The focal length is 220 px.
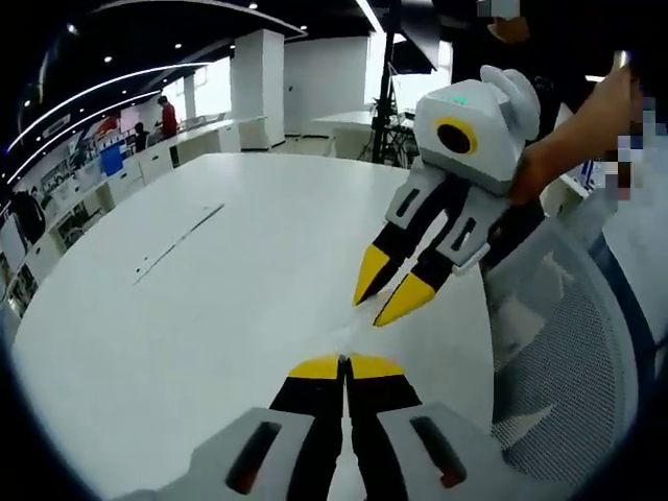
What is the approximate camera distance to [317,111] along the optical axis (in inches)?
149.64

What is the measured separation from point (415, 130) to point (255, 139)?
3.947 metres

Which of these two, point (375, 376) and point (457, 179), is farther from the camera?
point (457, 179)

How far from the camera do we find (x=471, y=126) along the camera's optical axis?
94mm

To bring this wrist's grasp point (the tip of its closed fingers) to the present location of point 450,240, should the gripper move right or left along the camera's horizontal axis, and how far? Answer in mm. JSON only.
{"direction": "right", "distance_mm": 79}

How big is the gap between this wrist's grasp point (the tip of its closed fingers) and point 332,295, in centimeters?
16.9

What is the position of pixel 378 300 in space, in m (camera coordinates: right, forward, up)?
(0.030, 0.166, -0.039)

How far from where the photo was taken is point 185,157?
2.457 meters

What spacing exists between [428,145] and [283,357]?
0.808ft

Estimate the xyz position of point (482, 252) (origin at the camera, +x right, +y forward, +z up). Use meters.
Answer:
(0.095, 0.124, -0.001)

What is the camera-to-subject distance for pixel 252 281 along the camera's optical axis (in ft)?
1.003

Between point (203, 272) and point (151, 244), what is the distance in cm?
20.6

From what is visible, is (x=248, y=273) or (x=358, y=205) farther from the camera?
(x=358, y=205)

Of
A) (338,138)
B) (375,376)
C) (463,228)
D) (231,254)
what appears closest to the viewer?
(375,376)

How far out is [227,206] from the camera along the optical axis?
482mm

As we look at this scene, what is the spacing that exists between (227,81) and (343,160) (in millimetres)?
4848

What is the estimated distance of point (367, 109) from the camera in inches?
139.24

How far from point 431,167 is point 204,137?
315.4cm

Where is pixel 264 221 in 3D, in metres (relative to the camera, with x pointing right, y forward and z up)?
(-0.152, 0.428, 0.058)

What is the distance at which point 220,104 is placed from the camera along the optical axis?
3.621 m

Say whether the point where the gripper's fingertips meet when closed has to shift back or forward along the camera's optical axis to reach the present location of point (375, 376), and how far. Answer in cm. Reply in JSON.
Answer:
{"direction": "back", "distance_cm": 4.5}

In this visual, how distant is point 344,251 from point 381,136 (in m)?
0.733

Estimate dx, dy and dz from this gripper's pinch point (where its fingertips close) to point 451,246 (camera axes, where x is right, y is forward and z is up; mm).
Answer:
(79, 12, 53)

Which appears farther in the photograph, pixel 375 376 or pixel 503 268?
pixel 503 268

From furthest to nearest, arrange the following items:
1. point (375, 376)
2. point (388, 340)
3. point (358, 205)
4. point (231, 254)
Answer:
point (358, 205) → point (231, 254) → point (388, 340) → point (375, 376)

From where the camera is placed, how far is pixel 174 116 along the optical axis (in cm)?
244.6

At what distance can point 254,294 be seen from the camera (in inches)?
11.32
